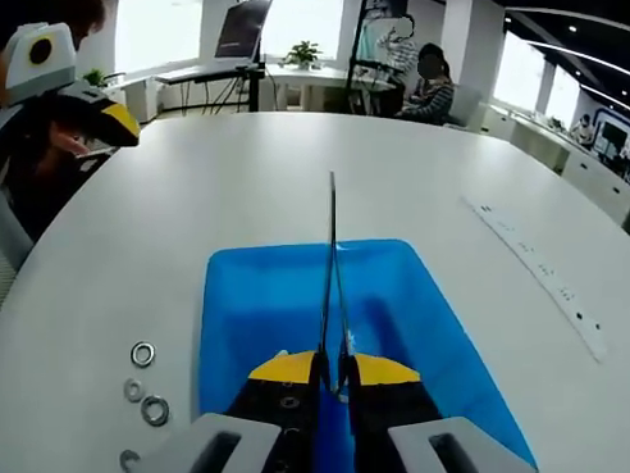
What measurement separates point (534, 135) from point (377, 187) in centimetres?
299.3

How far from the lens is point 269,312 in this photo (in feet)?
0.559

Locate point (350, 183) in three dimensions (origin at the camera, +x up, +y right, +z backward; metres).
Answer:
(0.068, 0.045, -0.341)

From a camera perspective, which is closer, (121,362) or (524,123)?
(121,362)

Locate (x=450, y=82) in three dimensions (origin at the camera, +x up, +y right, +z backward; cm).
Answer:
(116.3, 99.4, -161.1)

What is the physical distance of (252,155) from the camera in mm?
395

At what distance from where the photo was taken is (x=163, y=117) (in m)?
3.444

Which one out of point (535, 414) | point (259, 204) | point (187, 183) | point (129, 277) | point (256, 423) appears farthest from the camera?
point (187, 183)

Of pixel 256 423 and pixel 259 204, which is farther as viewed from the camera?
pixel 259 204

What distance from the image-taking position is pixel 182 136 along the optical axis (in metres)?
0.473

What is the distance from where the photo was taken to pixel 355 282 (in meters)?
0.177

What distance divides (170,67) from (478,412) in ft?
16.125

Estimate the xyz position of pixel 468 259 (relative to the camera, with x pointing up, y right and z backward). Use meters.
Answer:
(-0.024, 0.151, -0.237)

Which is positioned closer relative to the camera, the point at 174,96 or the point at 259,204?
the point at 259,204

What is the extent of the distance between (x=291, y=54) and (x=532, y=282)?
321.6 centimetres

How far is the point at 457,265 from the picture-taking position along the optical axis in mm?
229

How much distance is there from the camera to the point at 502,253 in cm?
24.9

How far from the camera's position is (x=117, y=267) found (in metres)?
0.193

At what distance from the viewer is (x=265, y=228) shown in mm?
254

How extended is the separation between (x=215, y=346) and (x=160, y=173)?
314mm

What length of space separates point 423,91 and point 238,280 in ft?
7.073

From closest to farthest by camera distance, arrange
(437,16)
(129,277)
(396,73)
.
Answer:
(129,277) < (396,73) < (437,16)

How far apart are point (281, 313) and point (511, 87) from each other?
5.666 metres
